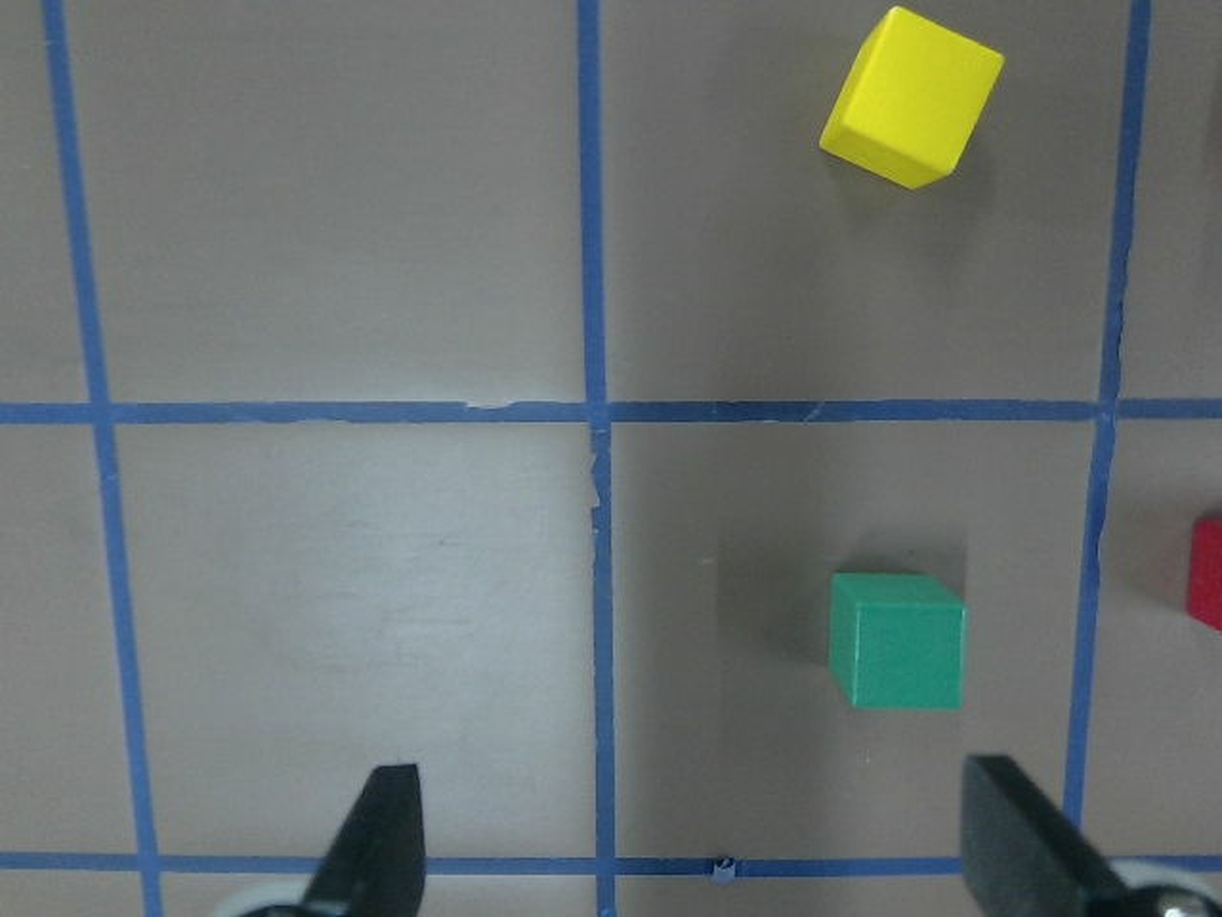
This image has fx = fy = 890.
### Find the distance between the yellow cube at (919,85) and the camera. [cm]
Its depth is about 34.9 cm.

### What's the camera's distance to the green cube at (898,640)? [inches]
Estimated at 15.2 in.

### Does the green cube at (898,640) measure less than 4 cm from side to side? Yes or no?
No.

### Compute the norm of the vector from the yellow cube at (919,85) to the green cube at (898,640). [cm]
Roughly 22.9 cm.

